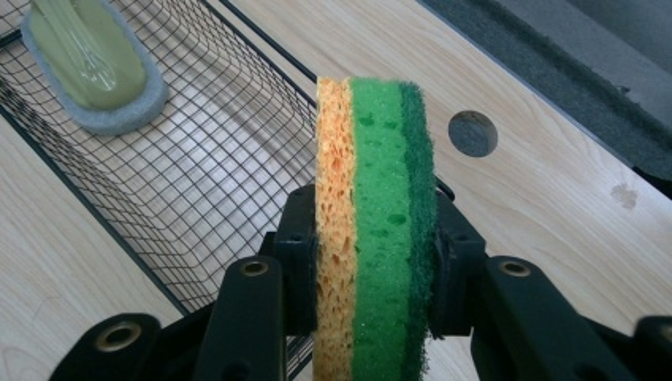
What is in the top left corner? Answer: A green-handled scrubber with a grey pad
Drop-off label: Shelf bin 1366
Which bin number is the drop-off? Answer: The drop-off is shelf bin 1366.
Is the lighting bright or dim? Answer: Fairly dim and soft
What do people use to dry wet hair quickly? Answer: A hair dryer
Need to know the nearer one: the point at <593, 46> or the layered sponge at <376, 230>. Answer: layered sponge at <376, 230>
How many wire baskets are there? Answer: One
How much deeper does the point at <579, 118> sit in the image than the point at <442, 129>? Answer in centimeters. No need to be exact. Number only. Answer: 75
